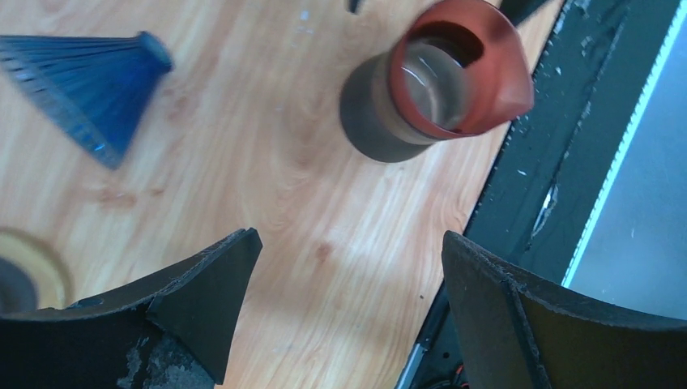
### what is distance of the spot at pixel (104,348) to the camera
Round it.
Its depth is about 6 cm.

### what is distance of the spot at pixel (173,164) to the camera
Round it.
Its depth is about 28 cm.

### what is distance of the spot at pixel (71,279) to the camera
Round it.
Its depth is about 27 cm.

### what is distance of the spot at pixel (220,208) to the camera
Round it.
Its depth is about 29 cm.

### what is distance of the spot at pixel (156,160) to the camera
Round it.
Its depth is about 27 cm.

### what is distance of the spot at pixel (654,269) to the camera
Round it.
Its depth is about 38 cm.

